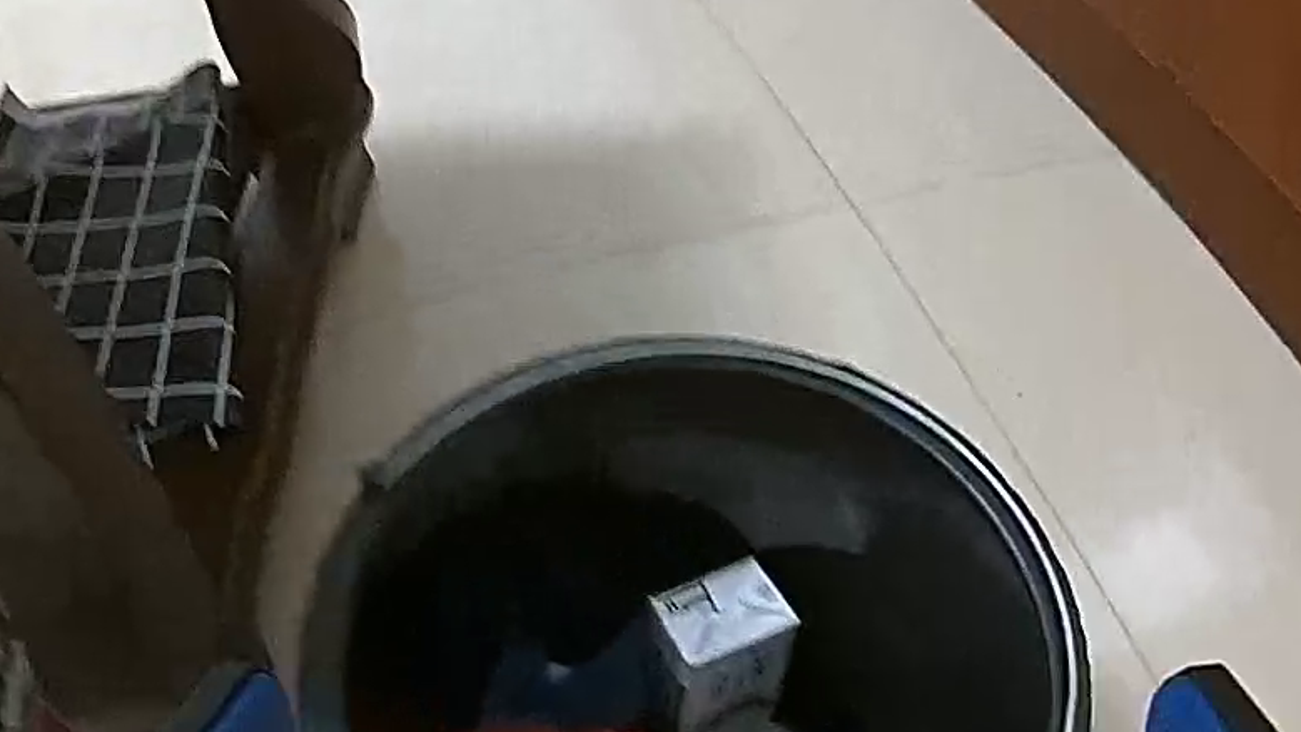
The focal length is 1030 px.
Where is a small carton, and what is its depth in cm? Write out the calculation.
Location: (727, 627)
Endpoints: (665, 673), (797, 621)
Apparent size = √((797 - 665)² + (673 - 621)²) = 142 px
True size ≈ 6.0 cm
Depth = focal length · true size / apparent size = 1030 · 6.0 / 142 = 43.5 cm
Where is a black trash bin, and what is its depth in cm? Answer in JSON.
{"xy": [663, 462], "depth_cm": 40.7}
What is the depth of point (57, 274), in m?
0.542
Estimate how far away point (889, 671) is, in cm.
42.0
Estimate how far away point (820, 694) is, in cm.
46.1
